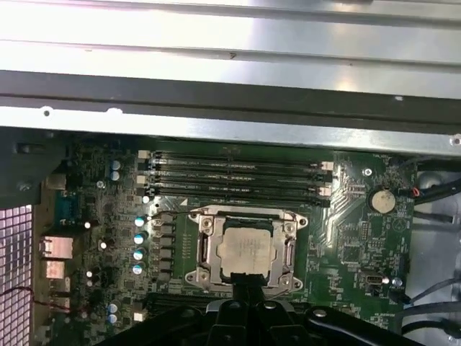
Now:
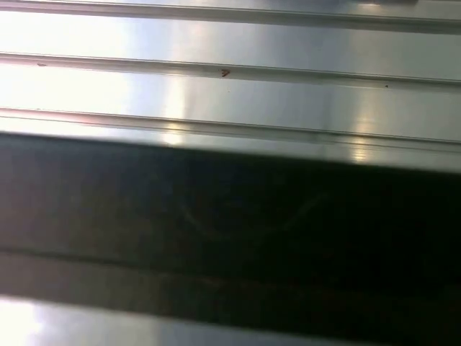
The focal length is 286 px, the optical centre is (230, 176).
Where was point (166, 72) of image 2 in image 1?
[190, 55]
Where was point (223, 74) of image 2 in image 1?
[232, 57]
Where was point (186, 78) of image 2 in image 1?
[205, 60]
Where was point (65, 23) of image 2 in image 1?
[109, 18]
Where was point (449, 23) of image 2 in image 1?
[393, 18]
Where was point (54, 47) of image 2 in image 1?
[102, 37]
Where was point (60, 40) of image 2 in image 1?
[107, 31]
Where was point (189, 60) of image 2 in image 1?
[207, 46]
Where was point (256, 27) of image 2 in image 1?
[256, 20]
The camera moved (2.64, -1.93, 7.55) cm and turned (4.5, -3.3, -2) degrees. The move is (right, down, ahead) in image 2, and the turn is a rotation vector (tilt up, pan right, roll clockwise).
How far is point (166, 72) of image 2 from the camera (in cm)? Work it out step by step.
Same point in image 1: (190, 55)
Lens distortion: small
Corrected for the turn = (190, 55) rotated by (-4.5, 3.3, 2) degrees = (211, 80)
Disparity in x = 211 − 166 = 45 px
Pixels from centre = 211 − 230 = -19 px
Depth = (focal length × move right − pixels from centre × move ahead) ÷ disparity = (286 × 2.64 − (-19) × 7.55) ÷ 45 = (755.04 − (-143.45)) ÷ 45 = 898.49 ÷ 45 = 20.0 cm
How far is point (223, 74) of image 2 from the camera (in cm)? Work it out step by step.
Same point in image 1: (232, 57)
Lens distortion: small
Corrected for the turn = (232, 57) rotated by (-4.5, 3.3, 2) degrees = (252, 83)
Disparity in x = 252 − 223 = 29 px
Pixels from centre = 252 − 230 = 22 px
Depth = (focal length × move right − pixels from centre × move ahead) ÷ disparity = (286 × 2.64 − 22 × 7.55) ÷ 29 = (755.04 − 166.1) ÷ 29 = 588.94 ÷ 29 = 20.3 cm
